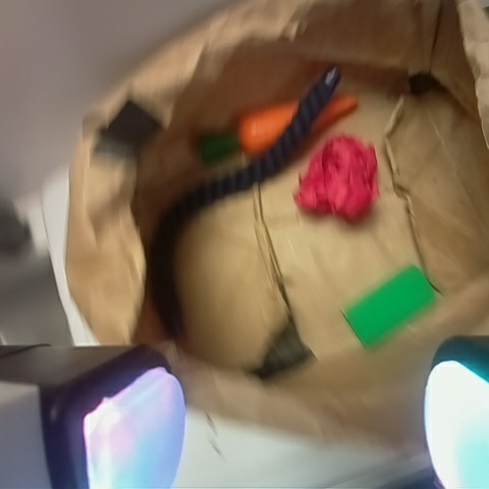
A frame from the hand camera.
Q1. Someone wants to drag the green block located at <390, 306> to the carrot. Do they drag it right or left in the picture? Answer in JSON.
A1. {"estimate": "left"}

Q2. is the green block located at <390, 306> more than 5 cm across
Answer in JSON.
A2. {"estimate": false}

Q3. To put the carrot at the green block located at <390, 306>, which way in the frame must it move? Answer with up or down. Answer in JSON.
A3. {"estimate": "down"}

